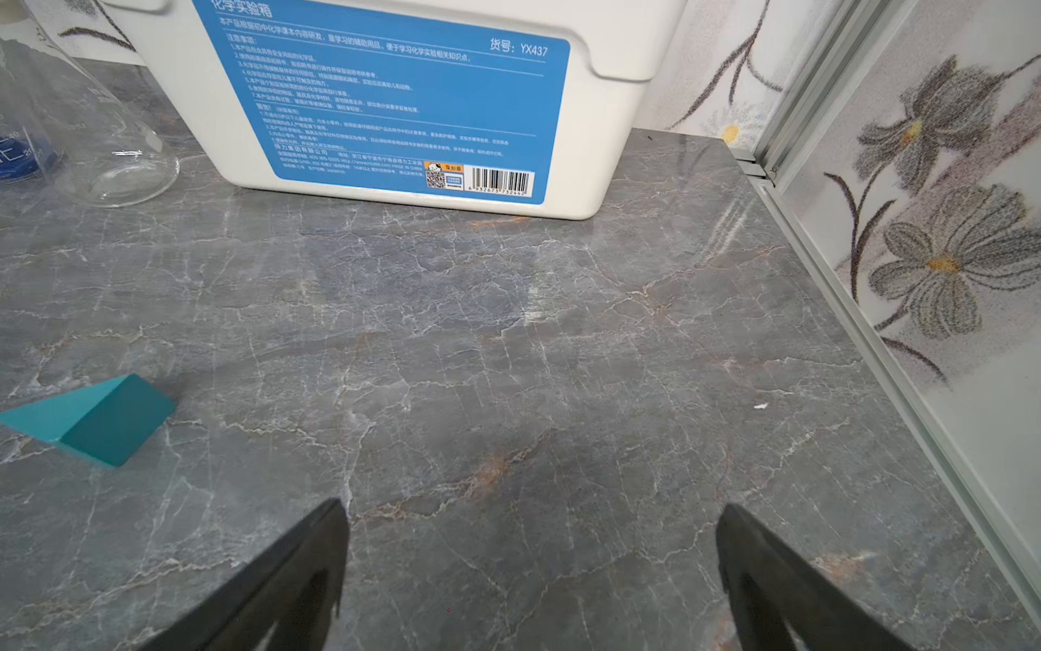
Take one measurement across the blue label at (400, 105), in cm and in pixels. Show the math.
True size ≈ 18.2 cm
Opposite edges: (229, 79), (556, 129)
Size in pixels = √((556 - 229)² + (129 - 79)²) = 331 px
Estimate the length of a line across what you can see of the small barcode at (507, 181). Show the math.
True size ≈ 4.6 cm
Opposite edges: (466, 178), (533, 184)
Size in pixels = √((533 - 466)² + (184 - 178)²) = 67 px
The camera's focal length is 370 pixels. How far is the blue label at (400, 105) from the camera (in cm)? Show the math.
Distance from the camera = focal length × true size / size in pixels = 370 × 18.2 / 331 = 20.3 cm
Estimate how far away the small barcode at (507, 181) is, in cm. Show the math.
Distance from the camera = focal length × true size / size in pixels = 370 × 4.6 / 67 = 25.4 cm
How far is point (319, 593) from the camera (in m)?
0.09
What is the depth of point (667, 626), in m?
0.14
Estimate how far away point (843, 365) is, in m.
0.24
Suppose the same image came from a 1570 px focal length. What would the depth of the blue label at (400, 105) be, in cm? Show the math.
Distance from the camera = focal length × true size / size in pixels = 1570 × 18.2 / 331 = 86.3 cm
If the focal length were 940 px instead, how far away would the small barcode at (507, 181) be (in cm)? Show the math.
Distance from the camera = focal length × true size / size in pixels = 940 × 4.6 / 67 = 64.5 cm
